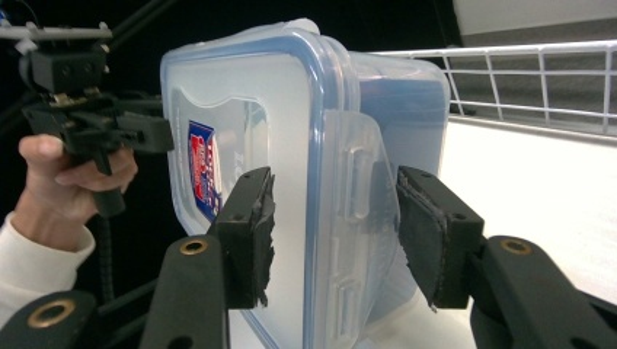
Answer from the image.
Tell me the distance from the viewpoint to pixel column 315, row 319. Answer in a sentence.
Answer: Pixel column 315, row 319 has a depth from the camera of 9.9 centimeters.
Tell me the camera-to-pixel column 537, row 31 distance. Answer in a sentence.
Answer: The camera is separated from pixel column 537, row 31 by 148.0 centimeters.
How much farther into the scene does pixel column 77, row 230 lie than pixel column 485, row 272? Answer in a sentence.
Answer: Pixel column 77, row 230 sits deeper in the scene than pixel column 485, row 272, by 26.3 centimeters.
